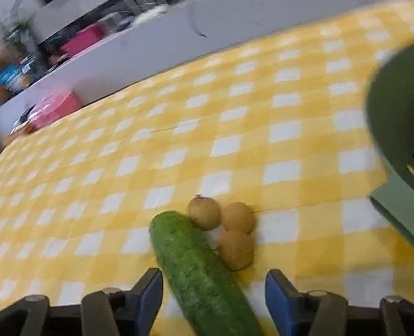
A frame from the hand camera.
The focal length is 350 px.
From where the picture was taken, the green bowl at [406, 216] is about 11.4 cm away.
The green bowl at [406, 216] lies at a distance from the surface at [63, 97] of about 207.4 cm.
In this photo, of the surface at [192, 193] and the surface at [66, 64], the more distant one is the surface at [66, 64].
